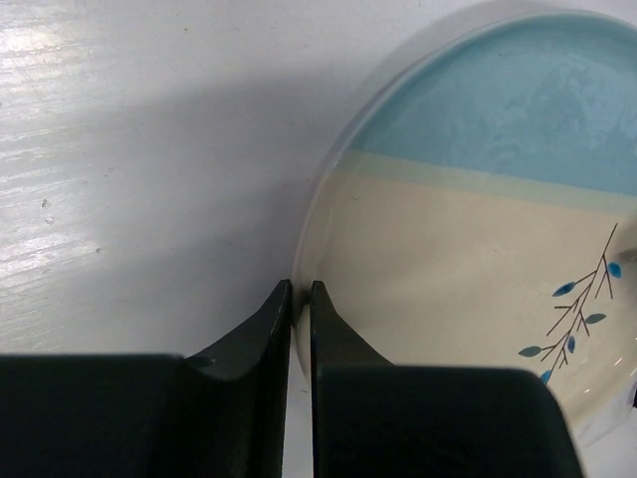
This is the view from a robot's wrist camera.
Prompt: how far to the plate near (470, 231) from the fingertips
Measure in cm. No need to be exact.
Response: Around 8 cm

